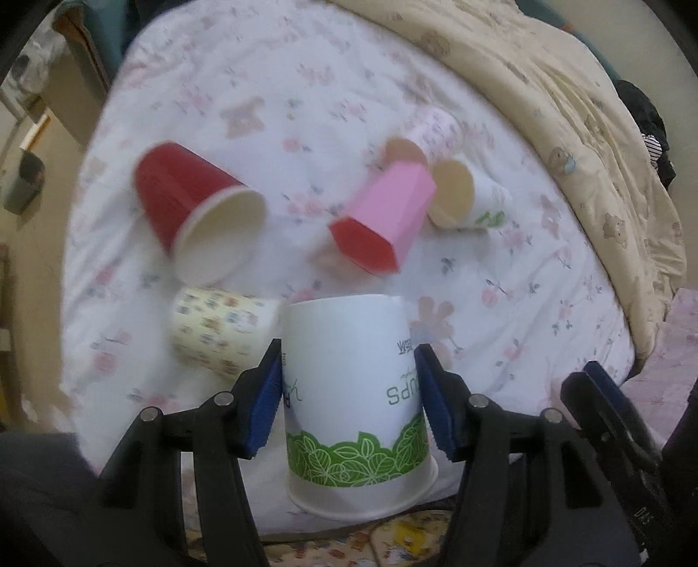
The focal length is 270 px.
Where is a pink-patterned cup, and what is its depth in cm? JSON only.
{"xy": [376, 231], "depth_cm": 18.7}
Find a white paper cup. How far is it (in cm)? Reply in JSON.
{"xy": [360, 459], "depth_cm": 7.5}
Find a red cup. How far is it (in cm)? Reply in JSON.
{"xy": [207, 219], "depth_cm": 15.1}
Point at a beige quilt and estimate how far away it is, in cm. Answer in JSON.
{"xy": [529, 81], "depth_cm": 29.8}
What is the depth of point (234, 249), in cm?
20.8
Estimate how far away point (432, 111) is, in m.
0.235
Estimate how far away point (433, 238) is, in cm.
26.5
